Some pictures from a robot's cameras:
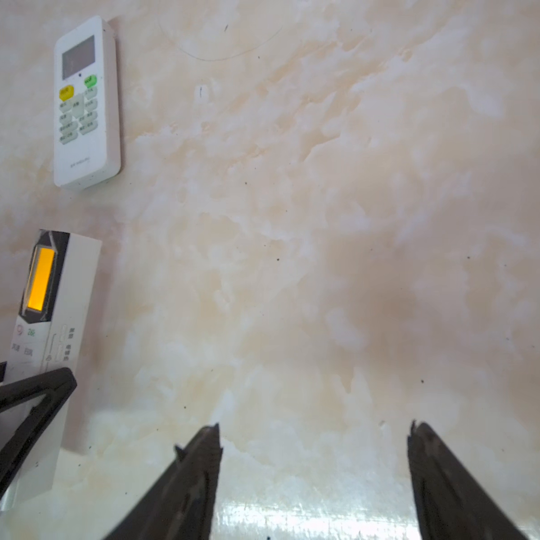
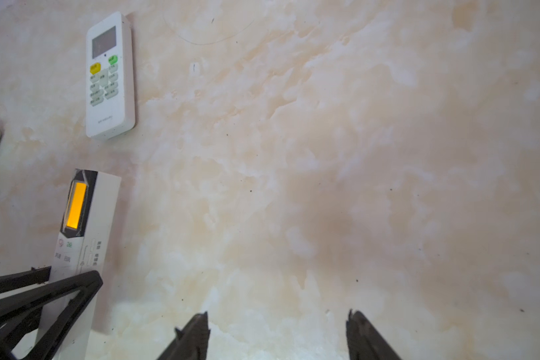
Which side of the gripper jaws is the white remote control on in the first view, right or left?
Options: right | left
left

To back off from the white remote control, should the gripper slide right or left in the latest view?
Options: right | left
right

